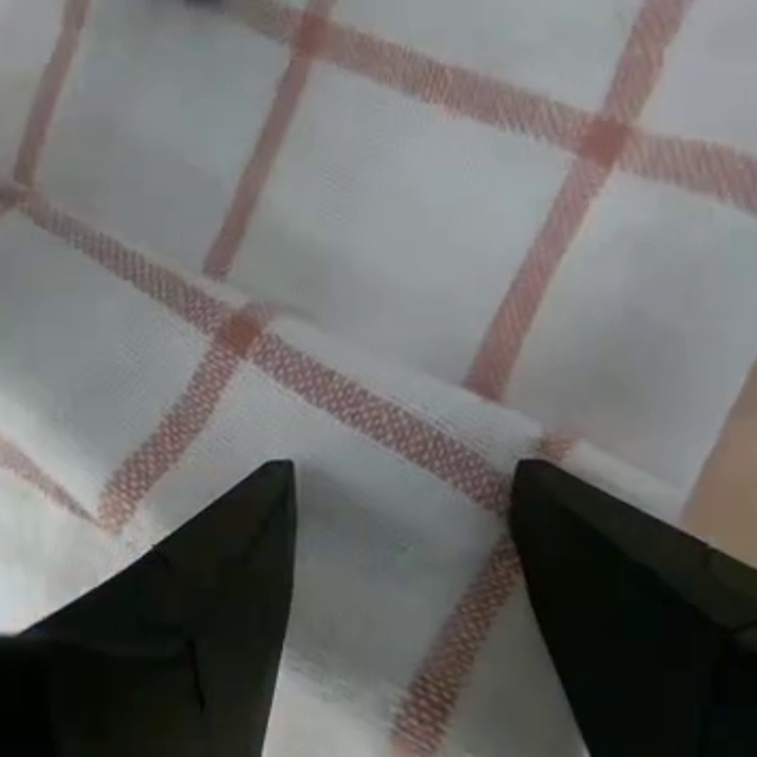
sideways offset of the fold ridge near (375, 407) from fingertips = 0.006 m left
